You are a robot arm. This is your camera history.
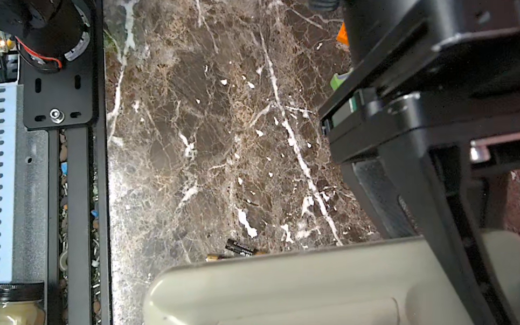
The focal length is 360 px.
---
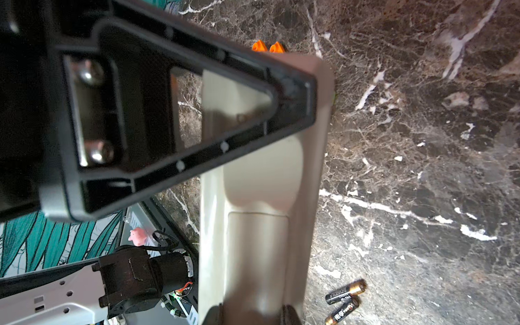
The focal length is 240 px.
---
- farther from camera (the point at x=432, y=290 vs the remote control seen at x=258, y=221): The point at x=432, y=290
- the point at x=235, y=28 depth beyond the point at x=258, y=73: 31 cm
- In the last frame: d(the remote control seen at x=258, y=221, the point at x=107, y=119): 6 cm
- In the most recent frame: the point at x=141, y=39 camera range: 7 cm
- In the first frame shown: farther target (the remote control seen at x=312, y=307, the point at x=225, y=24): The point at x=225, y=24
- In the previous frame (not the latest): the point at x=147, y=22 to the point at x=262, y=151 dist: 20 cm
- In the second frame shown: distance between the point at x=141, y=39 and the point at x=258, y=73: 4 cm
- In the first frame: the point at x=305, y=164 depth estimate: 40 cm
